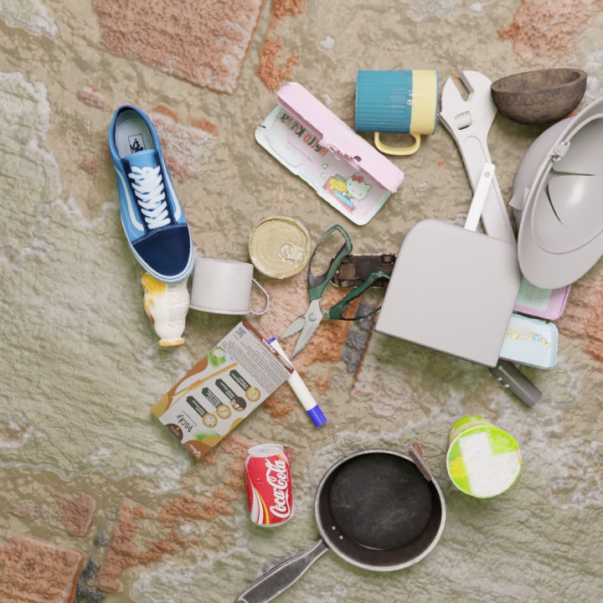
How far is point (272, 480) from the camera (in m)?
1.062
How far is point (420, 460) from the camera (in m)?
1.040
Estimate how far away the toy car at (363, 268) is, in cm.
106.8
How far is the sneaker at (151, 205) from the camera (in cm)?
100.2
